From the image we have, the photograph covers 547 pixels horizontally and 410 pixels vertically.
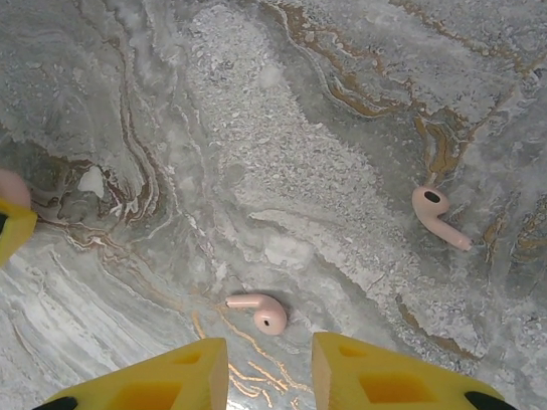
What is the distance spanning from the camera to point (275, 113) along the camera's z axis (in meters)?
0.20

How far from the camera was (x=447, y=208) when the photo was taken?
16.4 cm

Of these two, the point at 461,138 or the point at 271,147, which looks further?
the point at 271,147

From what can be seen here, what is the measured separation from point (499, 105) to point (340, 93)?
2.75 inches

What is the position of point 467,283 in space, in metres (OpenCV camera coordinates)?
(0.082, 0.033, 0.167)

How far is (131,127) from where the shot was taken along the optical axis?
23.6 centimetres

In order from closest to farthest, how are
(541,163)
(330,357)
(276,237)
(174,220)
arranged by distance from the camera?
(330,357), (541,163), (276,237), (174,220)

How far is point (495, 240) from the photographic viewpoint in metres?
0.17

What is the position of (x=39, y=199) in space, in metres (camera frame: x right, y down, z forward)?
(-0.155, -0.004, 0.254)

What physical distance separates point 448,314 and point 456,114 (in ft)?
0.29

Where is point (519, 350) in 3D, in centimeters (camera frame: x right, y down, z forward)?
(9.8, 5.8, 15.8)

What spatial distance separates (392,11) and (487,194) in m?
0.10

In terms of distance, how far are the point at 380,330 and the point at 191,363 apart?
0.12 m

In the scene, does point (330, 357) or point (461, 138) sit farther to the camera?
point (461, 138)

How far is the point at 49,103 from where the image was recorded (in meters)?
0.26

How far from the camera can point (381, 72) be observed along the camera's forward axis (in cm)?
18.9

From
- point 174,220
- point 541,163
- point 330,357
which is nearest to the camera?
point 330,357

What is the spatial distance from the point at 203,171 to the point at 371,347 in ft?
0.51

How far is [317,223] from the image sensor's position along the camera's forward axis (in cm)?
19.1

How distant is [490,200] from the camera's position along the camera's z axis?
0.17m

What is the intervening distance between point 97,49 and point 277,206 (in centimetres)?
16.5

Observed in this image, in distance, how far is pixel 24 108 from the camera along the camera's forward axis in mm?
269
